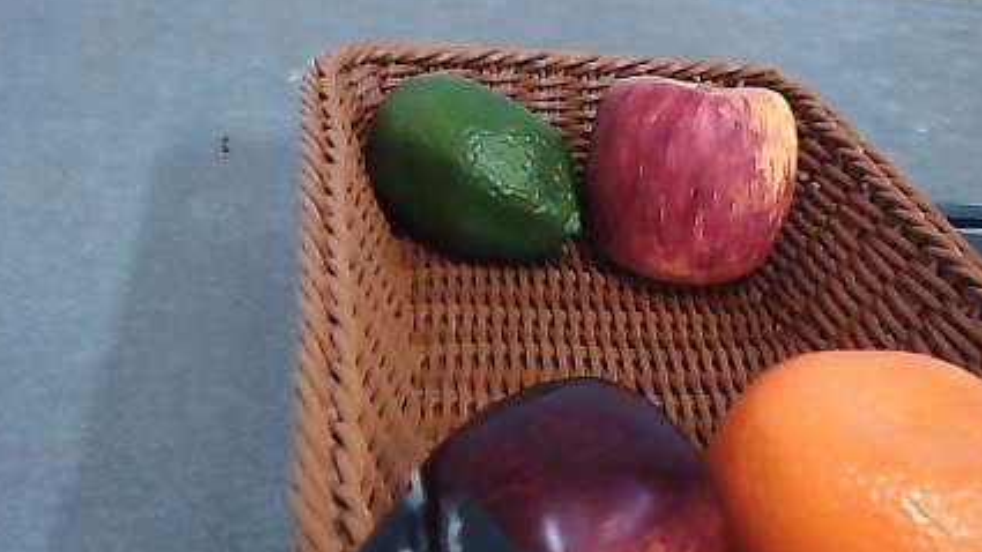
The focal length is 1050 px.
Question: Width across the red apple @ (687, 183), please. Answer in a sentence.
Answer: It's about 0.066 m across.

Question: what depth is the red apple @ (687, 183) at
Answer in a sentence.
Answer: That's 0.336 m.

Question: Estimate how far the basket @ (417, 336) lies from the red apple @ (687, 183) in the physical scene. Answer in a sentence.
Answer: It's about 0.099 m.

